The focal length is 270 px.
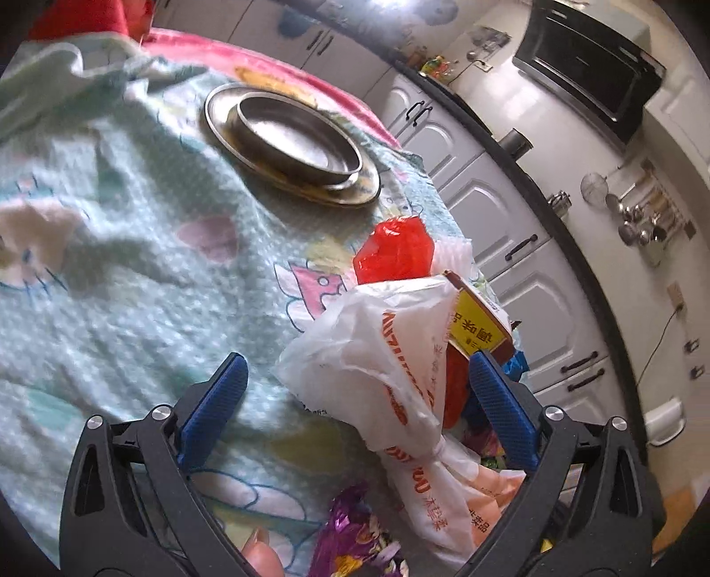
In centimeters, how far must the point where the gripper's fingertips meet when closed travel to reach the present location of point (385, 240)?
6.4

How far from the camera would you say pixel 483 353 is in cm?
10.5

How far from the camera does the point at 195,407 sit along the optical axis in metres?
0.070

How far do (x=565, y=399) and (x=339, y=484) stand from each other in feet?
2.695

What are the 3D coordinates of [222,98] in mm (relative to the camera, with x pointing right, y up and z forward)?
(-120, 168, 186)

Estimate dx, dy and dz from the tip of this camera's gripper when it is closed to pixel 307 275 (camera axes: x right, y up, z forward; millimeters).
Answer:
(-29, 39, 39)

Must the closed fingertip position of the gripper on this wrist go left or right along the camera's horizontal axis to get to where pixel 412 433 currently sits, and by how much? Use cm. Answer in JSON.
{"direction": "right", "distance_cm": 2.3}

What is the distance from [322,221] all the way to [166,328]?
5.53 inches

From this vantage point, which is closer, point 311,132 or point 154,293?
point 154,293

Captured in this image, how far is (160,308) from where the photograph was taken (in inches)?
3.90

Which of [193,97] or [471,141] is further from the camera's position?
[471,141]

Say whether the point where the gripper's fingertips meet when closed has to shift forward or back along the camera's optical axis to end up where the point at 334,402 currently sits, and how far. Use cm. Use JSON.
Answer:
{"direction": "back", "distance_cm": 3.0}

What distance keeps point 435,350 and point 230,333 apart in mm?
92

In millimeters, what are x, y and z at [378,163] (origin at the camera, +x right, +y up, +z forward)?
(30, 149, 319)

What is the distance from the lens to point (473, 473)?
9.8cm

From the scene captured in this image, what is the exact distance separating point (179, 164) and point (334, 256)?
12.5cm

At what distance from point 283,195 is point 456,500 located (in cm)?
21.5

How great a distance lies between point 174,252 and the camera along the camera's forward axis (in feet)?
0.383

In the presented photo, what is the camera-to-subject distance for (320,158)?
25.4 centimetres

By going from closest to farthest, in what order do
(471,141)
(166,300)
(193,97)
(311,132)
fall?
(166,300), (193,97), (311,132), (471,141)

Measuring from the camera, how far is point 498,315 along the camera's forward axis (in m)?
0.137

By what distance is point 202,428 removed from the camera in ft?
0.224

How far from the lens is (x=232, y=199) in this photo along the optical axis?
0.473ft

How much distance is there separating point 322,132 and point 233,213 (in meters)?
0.192

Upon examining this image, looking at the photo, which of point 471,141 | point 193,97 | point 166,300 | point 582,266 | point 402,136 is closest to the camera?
point 166,300

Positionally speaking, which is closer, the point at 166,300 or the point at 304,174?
the point at 166,300

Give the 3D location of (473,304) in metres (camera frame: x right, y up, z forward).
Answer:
(0.064, -0.012, 0.136)
